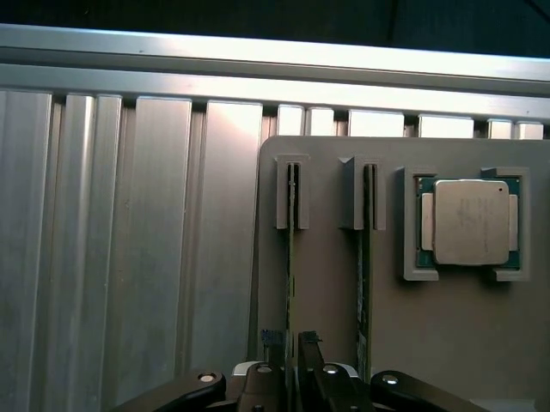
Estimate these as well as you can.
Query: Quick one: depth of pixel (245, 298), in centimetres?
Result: 18.6
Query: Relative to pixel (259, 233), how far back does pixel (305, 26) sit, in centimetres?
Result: 87.2
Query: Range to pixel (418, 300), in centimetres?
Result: 18.0
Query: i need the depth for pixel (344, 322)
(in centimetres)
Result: 17.9
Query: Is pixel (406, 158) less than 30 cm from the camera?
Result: Yes
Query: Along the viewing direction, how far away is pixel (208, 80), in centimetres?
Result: 19.0
